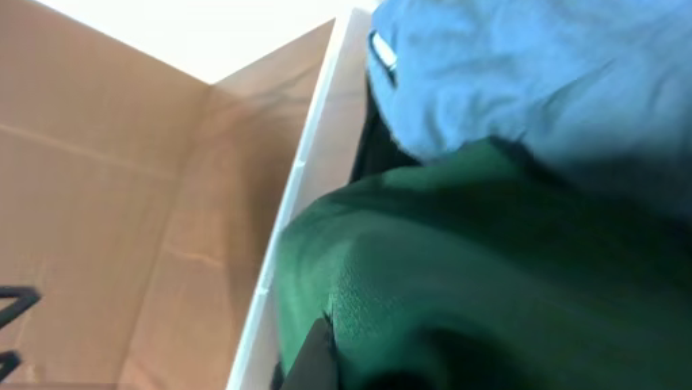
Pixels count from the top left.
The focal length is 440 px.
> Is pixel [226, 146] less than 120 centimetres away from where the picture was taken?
yes
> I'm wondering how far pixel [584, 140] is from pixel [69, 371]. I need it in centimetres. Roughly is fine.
about 87 centimetres
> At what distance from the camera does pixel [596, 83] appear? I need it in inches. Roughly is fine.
about 6 inches
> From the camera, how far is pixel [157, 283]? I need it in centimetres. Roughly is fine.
about 78 centimetres
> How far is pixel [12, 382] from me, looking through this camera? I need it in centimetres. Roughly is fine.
about 70 centimetres
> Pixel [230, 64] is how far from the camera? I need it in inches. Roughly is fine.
about 31 inches
